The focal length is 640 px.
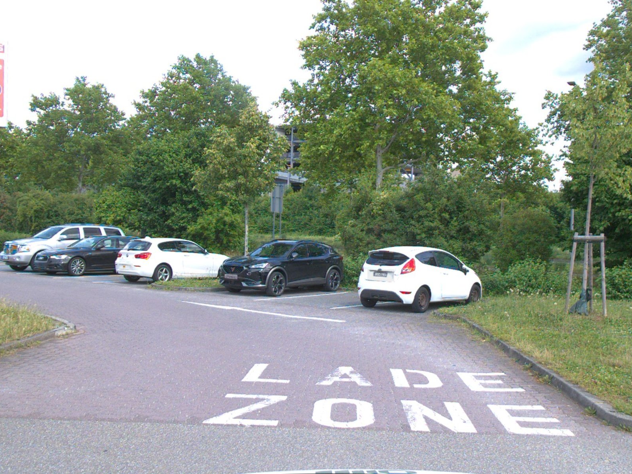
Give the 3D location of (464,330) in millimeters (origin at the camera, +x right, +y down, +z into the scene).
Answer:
(2641, 1587, 11258)

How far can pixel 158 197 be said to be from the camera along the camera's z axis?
107 ft

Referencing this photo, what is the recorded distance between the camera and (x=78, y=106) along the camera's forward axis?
51823 millimetres

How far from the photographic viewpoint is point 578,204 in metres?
21.5

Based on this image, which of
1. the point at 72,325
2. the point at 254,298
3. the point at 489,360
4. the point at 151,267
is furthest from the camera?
the point at 151,267

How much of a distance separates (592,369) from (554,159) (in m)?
46.7

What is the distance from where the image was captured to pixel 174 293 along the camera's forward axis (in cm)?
1774

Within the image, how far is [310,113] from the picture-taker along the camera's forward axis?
37601 mm

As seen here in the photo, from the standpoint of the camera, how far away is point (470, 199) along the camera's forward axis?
23.4 m

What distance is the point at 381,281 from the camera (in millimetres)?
14649

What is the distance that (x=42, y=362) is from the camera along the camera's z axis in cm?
775

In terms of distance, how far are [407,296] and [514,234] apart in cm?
992

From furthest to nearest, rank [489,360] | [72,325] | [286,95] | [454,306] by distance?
[286,95]
[454,306]
[72,325]
[489,360]

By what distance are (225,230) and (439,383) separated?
25.7m

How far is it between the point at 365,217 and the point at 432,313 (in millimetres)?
12804

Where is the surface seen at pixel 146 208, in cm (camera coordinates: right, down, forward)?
(-886, -143, 3351)

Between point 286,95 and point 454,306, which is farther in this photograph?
point 286,95

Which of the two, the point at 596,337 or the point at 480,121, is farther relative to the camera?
the point at 480,121

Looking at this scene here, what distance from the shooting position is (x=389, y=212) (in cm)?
2521

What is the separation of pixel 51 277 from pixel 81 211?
61.8ft

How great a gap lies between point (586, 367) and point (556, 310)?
4.02 meters

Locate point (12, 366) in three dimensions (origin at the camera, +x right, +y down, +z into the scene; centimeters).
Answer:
(-342, 139, 730)

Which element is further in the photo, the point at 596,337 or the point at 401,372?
the point at 596,337
